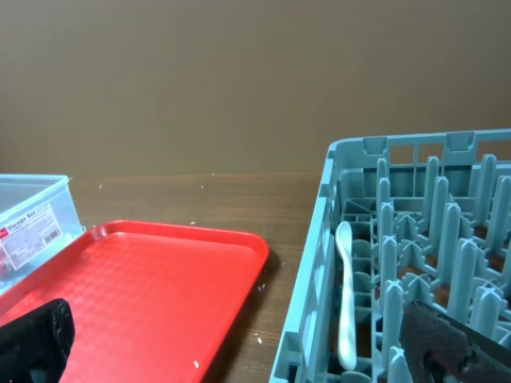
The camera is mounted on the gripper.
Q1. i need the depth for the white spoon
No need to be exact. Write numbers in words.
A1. Thirty-five centimetres

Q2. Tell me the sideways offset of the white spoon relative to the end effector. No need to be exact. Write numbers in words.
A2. Right: eleven centimetres

